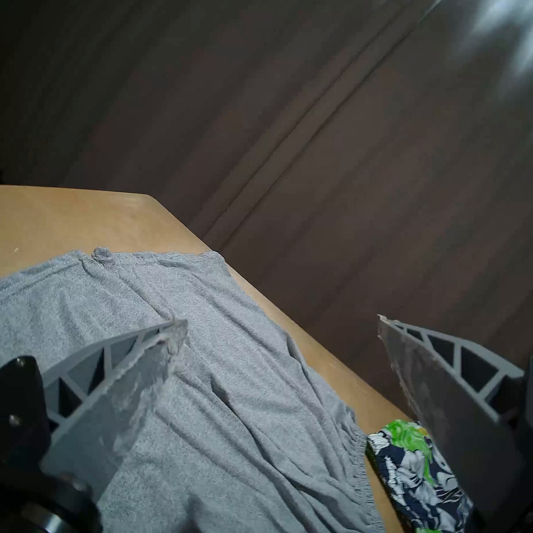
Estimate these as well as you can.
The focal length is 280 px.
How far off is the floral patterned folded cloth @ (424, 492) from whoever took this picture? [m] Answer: The camera's distance to the floral patterned folded cloth @ (424, 492) comes out to 0.320 metres.
